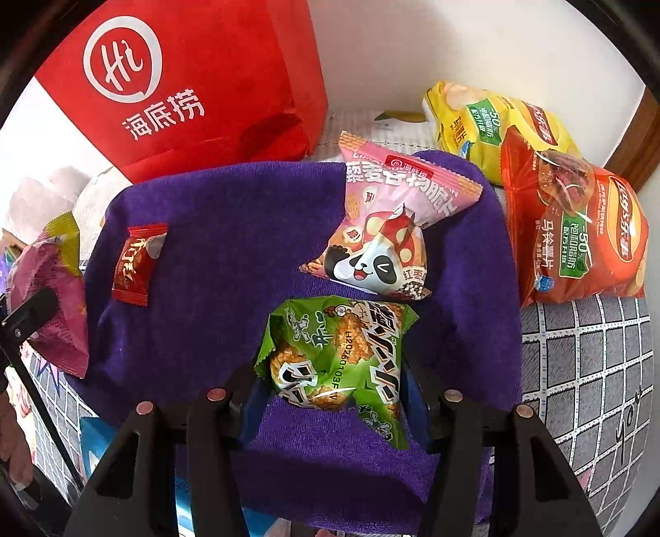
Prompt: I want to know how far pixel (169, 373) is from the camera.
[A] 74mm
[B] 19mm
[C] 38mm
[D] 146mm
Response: [D]

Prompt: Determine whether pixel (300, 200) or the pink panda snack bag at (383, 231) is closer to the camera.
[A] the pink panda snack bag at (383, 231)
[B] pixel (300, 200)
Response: [A]

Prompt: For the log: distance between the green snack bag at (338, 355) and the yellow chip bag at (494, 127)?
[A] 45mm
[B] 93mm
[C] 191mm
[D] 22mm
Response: [C]

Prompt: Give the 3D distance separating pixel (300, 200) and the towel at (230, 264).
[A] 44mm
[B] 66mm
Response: [B]

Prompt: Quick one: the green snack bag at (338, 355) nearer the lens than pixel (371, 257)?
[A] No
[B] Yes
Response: [B]

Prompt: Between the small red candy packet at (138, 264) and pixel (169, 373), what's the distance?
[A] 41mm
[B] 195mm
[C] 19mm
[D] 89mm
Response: [D]

